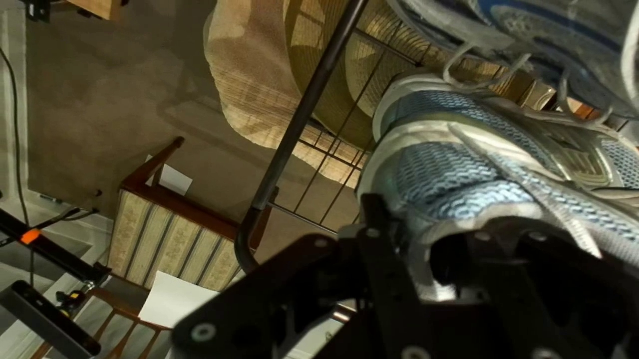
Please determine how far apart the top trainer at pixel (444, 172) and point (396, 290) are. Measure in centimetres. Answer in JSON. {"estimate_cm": 6.9}
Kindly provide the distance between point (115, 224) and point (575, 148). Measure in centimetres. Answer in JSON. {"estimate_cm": 133.3}
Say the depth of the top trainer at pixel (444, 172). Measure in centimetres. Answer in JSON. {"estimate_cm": 14.5}
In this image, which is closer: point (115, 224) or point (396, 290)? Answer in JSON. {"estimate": "point (396, 290)"}
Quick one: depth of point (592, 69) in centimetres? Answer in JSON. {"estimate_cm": 15.0}
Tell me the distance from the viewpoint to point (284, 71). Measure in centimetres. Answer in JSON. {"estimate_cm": 61.7}
